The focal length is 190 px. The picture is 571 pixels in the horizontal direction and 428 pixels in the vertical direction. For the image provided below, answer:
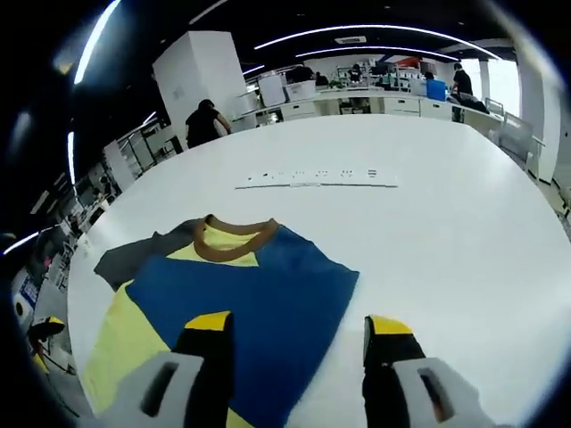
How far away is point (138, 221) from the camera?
404 millimetres

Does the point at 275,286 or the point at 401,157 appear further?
the point at 401,157

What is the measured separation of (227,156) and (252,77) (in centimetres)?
562.7

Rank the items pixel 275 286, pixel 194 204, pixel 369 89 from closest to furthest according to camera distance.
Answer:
pixel 275 286 < pixel 194 204 < pixel 369 89

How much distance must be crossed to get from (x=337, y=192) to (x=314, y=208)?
47 millimetres

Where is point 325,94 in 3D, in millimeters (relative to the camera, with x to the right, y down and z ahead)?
(389, -1798, 2016)

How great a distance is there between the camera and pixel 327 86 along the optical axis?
384.0 cm

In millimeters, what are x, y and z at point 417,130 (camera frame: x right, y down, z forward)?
(370, -300, 427)

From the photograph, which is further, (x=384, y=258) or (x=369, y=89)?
(x=369, y=89)

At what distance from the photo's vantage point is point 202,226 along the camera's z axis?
0.265 m

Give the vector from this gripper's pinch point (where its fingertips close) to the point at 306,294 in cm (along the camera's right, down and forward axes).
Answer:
(-0.2, 0.0, 2.4)

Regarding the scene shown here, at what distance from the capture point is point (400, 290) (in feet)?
0.451

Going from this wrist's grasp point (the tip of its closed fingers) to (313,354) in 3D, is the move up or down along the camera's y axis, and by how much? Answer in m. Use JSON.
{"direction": "down", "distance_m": 0.034}

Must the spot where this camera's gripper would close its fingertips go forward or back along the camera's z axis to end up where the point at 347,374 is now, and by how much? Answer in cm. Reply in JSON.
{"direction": "back", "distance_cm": 2.7}

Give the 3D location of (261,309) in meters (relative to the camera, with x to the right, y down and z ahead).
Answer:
(-0.029, 0.069, 0.150)

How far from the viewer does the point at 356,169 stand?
0.301 m

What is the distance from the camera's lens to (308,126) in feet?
2.054

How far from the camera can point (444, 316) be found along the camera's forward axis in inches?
4.14

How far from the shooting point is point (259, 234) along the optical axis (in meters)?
0.223

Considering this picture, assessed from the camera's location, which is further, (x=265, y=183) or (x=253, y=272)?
(x=265, y=183)

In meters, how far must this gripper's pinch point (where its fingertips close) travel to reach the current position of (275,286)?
0.048

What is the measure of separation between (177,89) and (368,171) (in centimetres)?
303.5

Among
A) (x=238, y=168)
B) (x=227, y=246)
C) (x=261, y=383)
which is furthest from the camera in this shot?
(x=238, y=168)

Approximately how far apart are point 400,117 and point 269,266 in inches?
29.89

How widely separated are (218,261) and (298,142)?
16.29 inches

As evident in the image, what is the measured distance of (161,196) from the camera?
0.491 meters

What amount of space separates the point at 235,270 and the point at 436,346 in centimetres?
20.2
